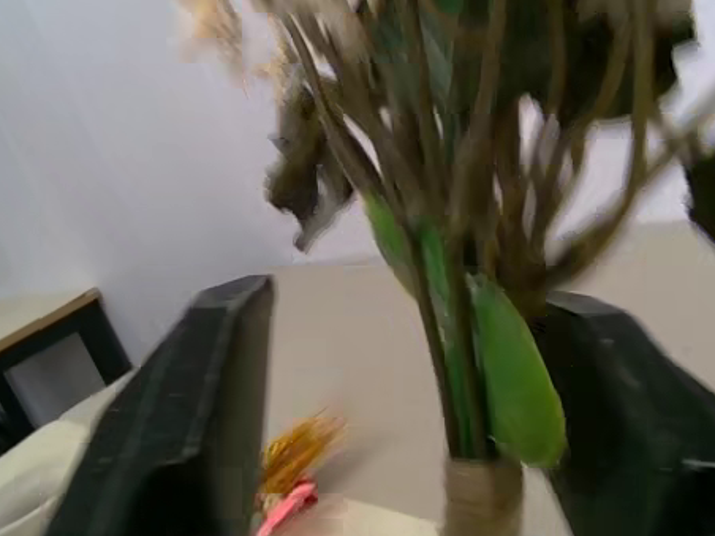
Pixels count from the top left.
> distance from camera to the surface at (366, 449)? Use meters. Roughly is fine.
0.45 meters or so.
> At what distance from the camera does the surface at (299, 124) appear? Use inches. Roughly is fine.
I'd say 4 inches.
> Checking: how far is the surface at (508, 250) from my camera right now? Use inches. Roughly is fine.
The surface at (508, 250) sits about 3 inches away.
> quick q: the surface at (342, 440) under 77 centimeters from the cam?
yep
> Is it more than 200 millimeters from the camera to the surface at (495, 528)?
nope
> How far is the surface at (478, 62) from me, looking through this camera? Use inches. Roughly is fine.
It's roughly 3 inches from the lens.
